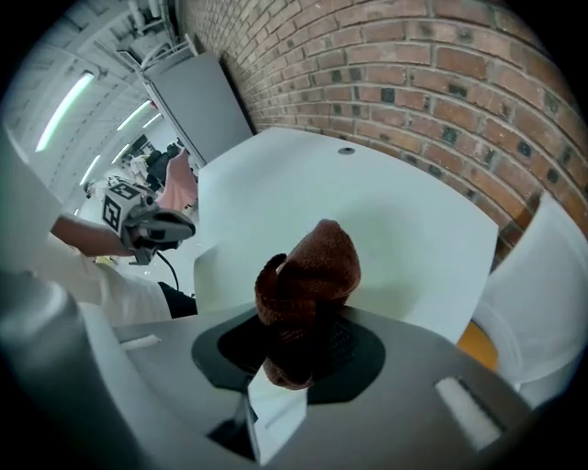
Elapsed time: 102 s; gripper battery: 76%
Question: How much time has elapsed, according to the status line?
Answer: The elapsed time is 102 s.

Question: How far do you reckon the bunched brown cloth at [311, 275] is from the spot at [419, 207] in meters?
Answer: 0.304 m

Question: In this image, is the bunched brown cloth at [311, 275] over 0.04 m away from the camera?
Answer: yes

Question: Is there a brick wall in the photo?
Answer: Yes, there is.

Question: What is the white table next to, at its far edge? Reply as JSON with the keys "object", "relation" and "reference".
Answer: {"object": "white table", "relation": "next to", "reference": "brick wall"}

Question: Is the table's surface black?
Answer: No, the table's surface is white.

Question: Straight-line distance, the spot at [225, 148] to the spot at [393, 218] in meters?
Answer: 1.311 m

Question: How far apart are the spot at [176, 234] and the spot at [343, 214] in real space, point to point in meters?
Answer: 0.324 m

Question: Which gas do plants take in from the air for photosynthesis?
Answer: Plants take in carbon dioxide for photosynthesis.

